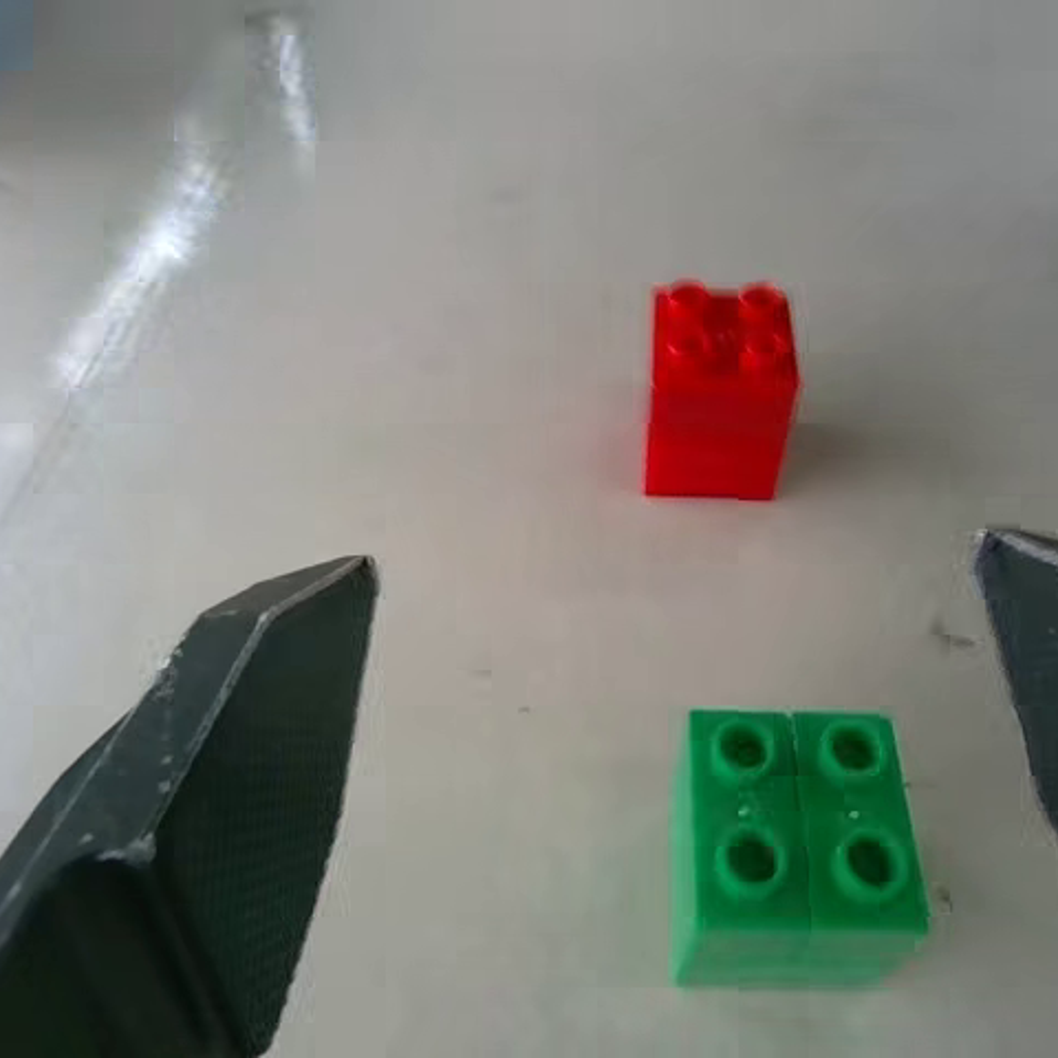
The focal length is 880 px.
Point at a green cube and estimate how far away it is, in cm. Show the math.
Position in the image: (796, 869)
Edges: (799, 715), (799, 984)
Span in pixels = 984 - 715 = 269 px
Physical span ~ 3.8 cm
Depth = focal length * physical span / span in pixels = 880 * 3.8 / 269 = 12.4 cm
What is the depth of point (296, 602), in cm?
7.8
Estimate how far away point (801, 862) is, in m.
0.115
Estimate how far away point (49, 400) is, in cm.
20.4
